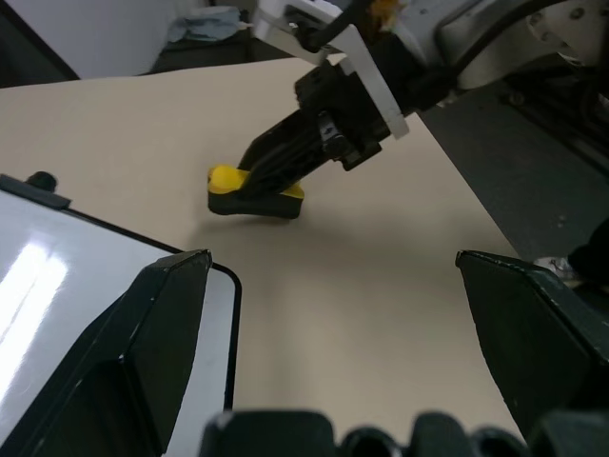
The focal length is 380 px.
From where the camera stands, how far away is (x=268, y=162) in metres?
0.243

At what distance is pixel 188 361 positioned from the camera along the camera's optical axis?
0.273 ft

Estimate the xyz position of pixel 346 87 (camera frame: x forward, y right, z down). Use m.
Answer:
(0.209, 0.023, -0.080)

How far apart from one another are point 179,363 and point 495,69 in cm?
21.7

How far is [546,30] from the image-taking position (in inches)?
7.45

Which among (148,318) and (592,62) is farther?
(592,62)

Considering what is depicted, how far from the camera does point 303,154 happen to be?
0.781ft

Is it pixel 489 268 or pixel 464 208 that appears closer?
pixel 489 268

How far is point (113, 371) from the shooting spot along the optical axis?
5.8 centimetres

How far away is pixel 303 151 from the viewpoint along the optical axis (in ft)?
0.770

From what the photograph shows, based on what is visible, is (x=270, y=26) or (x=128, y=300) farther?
(x=270, y=26)

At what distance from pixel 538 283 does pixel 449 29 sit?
175 mm

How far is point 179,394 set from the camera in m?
0.076

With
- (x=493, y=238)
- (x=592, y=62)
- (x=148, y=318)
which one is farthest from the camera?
(x=493, y=238)

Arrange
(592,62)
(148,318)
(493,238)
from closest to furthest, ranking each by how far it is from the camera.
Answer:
(148,318) < (592,62) < (493,238)

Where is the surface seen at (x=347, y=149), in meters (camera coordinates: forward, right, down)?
(0.218, 0.025, -0.047)

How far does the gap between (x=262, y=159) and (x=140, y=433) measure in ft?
0.658

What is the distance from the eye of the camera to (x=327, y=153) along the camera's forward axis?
0.216m

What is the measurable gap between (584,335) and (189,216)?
291 millimetres

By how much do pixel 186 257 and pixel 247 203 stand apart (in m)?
0.175

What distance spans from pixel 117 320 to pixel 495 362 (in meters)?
0.080

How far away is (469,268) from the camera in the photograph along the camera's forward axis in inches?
3.89

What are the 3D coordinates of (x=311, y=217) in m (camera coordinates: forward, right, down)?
(0.302, 0.005, -0.010)
